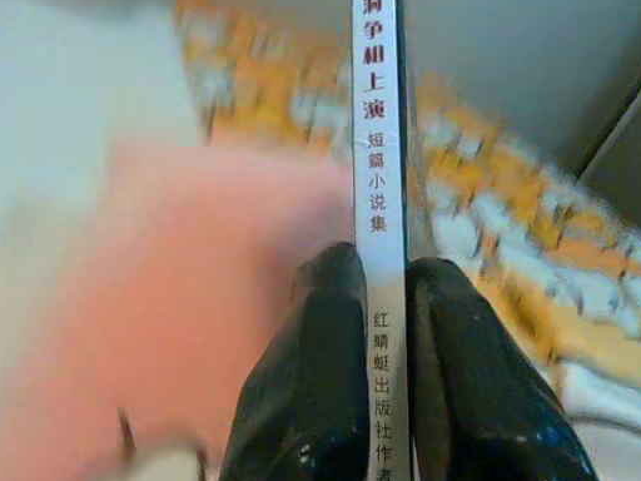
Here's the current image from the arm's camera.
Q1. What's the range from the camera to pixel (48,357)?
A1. 0.196 meters

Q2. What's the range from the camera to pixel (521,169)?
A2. 0.836 meters

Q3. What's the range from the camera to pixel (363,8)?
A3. 0.098 meters

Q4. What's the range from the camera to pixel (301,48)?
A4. 0.884 meters

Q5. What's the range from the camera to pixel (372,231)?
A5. 0.094 meters

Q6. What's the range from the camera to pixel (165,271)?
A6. 0.224 meters

